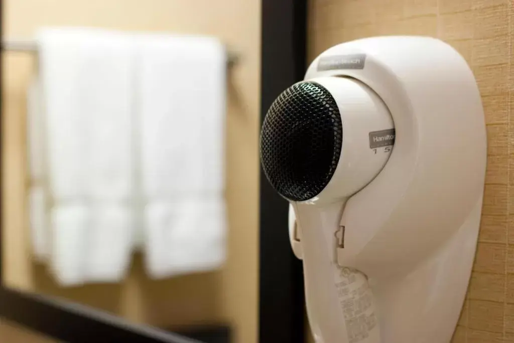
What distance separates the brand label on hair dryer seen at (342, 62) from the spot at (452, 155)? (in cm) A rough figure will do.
Approximately 9 cm.

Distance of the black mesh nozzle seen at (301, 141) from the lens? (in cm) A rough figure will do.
Roughly 53 cm from the viewpoint.

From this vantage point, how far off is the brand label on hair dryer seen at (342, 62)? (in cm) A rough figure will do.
That's 56 cm.

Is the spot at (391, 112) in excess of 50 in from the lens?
no

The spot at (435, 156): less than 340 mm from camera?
no

